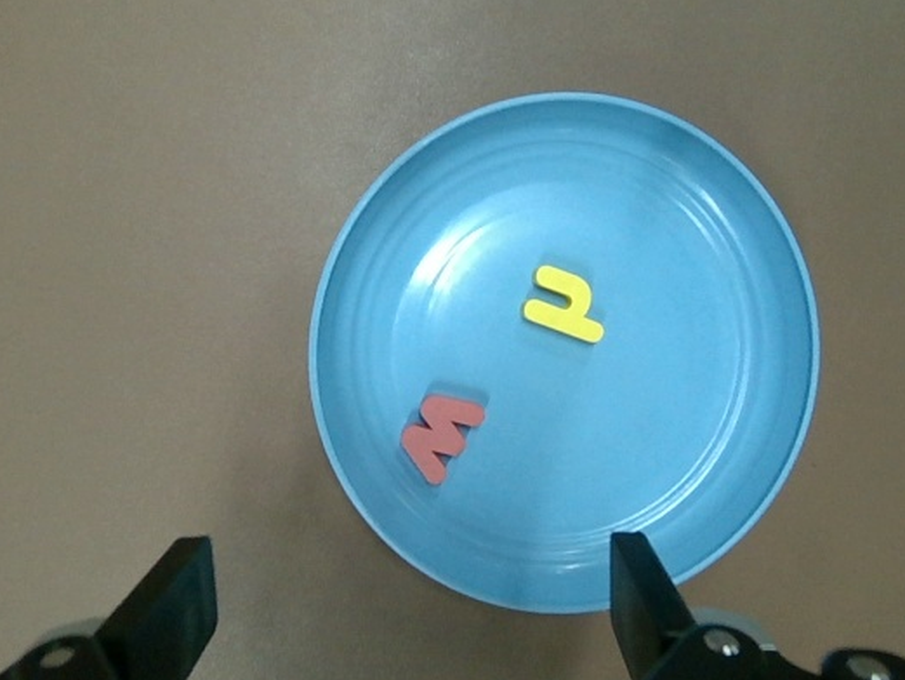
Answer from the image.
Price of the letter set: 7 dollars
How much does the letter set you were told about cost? 7 dollars
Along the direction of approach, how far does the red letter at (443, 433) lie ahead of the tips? 10.1 centimeters forward.
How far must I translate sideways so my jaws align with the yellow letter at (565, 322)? It's 5.4 centimeters to the right.
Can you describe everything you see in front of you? I'm looking down at a round blue plate with a yellow letter and a red letter lying on it. The plate rests on a plain brownish surface. The dark fingers of my gripper show at the bottom of the view.
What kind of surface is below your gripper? It is a plain, smooth, brownish-grey surface.
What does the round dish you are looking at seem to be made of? Probably plastic.
